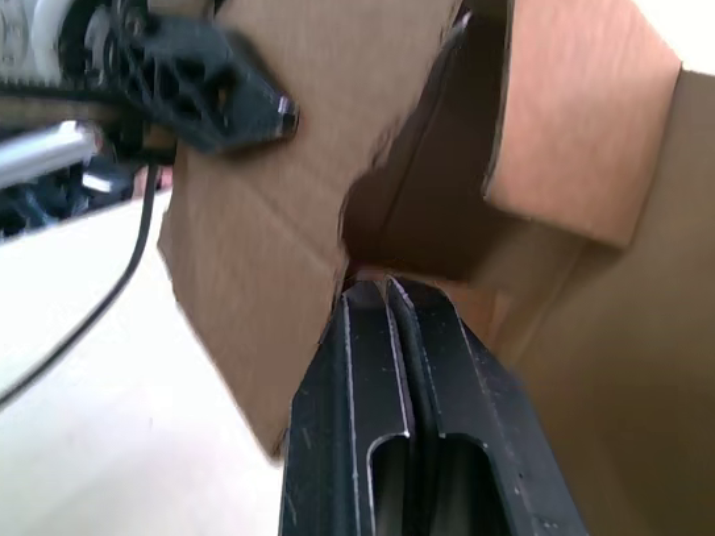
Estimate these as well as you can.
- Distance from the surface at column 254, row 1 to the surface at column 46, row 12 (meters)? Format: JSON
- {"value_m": 0.099}
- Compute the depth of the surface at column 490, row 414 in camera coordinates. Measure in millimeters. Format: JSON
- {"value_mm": 61}
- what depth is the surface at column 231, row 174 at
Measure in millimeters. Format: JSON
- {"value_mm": 128}
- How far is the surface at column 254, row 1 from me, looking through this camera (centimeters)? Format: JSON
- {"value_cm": 12.6}
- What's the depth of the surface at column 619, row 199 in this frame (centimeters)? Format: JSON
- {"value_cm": 9.8}
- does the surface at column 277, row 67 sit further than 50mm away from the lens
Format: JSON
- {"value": true}
